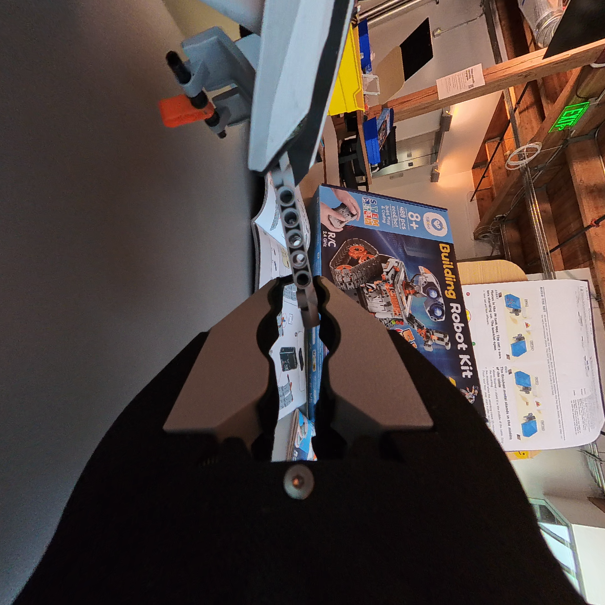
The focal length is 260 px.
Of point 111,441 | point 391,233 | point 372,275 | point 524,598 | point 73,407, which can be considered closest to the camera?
point 524,598

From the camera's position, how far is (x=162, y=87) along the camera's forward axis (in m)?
0.155

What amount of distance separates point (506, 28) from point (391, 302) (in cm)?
739.9

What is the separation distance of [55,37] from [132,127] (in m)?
0.036

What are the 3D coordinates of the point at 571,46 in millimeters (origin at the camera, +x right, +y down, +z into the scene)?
(2491, -2369, 2363)

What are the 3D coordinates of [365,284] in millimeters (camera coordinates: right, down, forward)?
(83, -24, 337)

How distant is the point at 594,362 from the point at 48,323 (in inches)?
29.92

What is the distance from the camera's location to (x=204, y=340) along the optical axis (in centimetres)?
9.1

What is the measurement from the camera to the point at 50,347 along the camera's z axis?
0.094m

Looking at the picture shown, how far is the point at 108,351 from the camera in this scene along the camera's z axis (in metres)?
0.113

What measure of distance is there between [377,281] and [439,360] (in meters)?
0.131

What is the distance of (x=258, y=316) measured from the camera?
0.102m

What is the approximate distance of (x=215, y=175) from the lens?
19.6cm

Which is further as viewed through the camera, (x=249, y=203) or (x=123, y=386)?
(x=249, y=203)

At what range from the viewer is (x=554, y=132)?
328.6cm

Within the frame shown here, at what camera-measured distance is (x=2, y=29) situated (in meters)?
0.090

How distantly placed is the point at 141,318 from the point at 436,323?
0.344 m

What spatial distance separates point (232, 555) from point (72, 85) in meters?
0.172

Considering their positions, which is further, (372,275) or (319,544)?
(372,275)

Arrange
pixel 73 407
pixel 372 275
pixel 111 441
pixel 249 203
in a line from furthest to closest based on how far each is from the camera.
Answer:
pixel 372 275, pixel 249 203, pixel 73 407, pixel 111 441

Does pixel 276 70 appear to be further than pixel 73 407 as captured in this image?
No

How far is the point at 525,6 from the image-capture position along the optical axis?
3122 millimetres

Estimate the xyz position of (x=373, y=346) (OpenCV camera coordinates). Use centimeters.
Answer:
(2.4, 1.5, 8.8)
